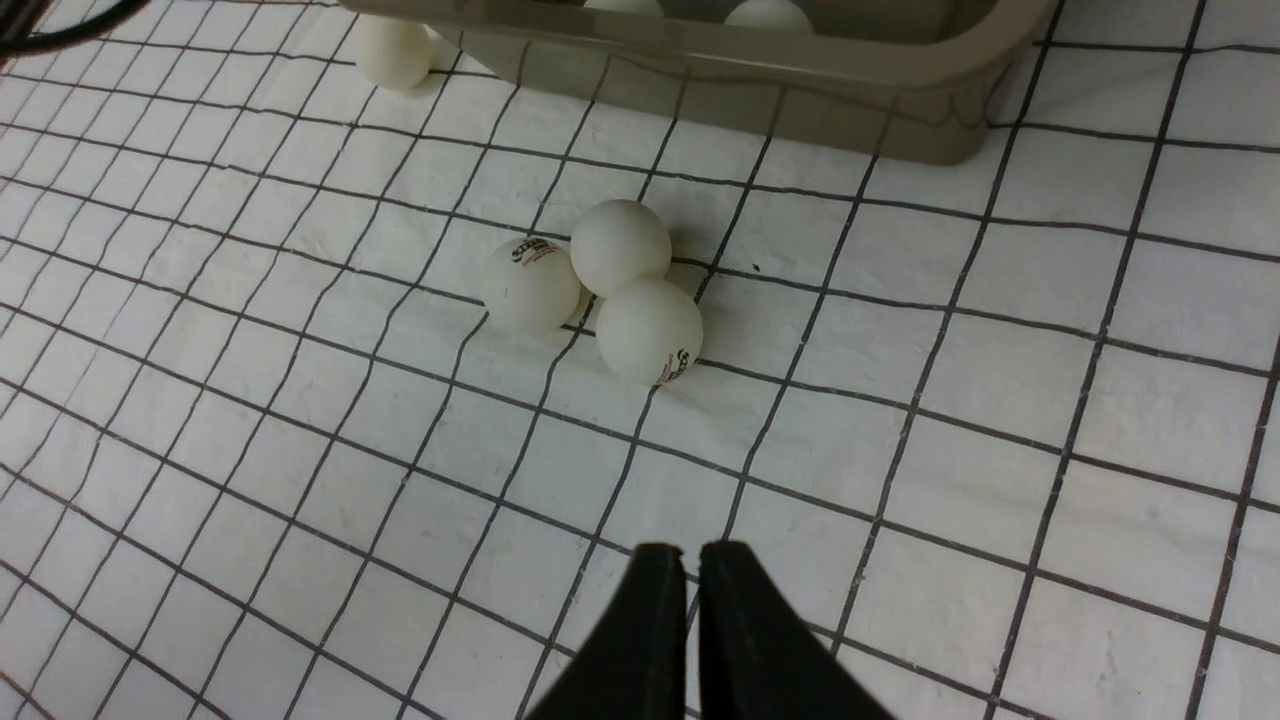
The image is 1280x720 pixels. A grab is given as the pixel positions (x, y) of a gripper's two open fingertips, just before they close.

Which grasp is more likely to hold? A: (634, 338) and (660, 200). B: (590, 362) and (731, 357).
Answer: B

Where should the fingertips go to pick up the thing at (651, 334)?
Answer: [[601, 398], [721, 294]]

